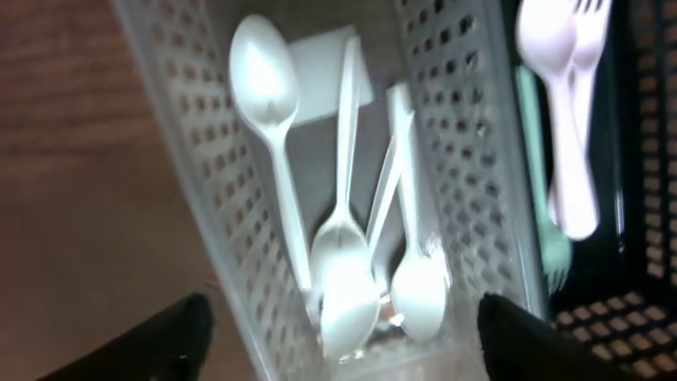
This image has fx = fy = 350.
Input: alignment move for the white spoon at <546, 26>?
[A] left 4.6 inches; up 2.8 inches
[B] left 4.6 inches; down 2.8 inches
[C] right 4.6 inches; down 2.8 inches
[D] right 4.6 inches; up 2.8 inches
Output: D
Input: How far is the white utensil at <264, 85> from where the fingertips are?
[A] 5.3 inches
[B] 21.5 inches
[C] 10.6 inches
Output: A
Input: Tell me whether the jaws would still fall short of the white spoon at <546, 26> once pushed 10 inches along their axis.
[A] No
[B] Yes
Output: A
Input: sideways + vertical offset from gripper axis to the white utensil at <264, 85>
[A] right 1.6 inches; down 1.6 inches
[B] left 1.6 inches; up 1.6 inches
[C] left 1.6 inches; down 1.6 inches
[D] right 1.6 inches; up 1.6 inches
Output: B
